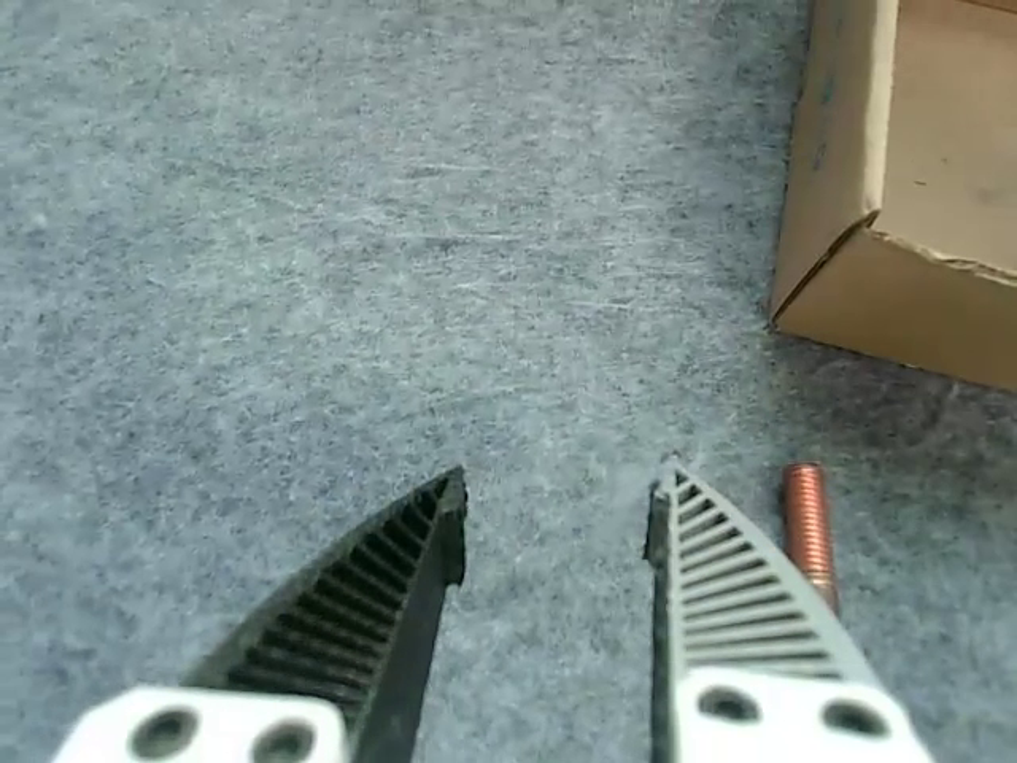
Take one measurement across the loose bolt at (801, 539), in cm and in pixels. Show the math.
Physical span ≈ 1.1 cm
Opposite edges: (785, 541), (832, 537)
Span in pixels = sqrt((832 - 785)^2 + (541 - 537)^2) = 47 px
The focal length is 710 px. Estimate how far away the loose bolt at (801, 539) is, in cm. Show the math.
Depth = focal length * physical span / span in pixels = 710 * 1.1 / 47 = 16.6 cm
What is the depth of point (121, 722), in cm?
7.3
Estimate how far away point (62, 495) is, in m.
0.170
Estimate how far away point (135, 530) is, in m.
0.167
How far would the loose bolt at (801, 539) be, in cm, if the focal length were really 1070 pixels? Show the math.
Depth = focal length * physical span / span in pixels = 1070 * 1.1 / 47 = 25.0 cm
